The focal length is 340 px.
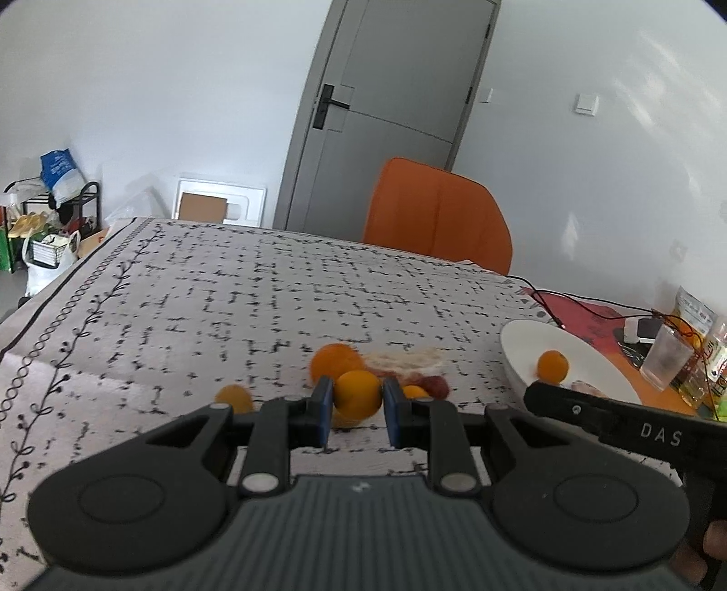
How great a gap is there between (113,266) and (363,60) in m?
1.570

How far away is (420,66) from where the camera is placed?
140.0 centimetres

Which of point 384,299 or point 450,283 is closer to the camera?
point 384,299

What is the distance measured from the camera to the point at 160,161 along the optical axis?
4.437 ft

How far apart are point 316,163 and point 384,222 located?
1.015m

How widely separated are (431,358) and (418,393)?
0.061 meters

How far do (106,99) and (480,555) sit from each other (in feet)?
6.468

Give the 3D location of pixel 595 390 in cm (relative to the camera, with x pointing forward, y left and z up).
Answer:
(29.6, -25.7, -9.5)

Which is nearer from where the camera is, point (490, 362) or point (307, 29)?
point (490, 362)

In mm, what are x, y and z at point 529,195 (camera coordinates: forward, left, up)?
(1170, -670, 429)

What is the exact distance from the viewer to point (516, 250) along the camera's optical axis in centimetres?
123.2

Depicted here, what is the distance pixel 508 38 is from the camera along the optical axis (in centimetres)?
122.1

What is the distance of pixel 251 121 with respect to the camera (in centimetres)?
138.4

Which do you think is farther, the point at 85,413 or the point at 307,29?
the point at 307,29

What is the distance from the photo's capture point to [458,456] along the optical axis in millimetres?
69

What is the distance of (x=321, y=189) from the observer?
64.74 inches

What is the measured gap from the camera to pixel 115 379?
18.4 cm

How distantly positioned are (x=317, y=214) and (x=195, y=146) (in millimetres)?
732

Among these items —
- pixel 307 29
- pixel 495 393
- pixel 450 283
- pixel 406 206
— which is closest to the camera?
pixel 495 393

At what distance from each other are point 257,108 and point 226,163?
0.310m

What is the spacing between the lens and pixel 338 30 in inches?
48.10

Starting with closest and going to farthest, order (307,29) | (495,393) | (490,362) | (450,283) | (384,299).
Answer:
(495,393)
(490,362)
(384,299)
(450,283)
(307,29)

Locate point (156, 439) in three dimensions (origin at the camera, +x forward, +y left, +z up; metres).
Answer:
(0.070, 0.052, -0.035)
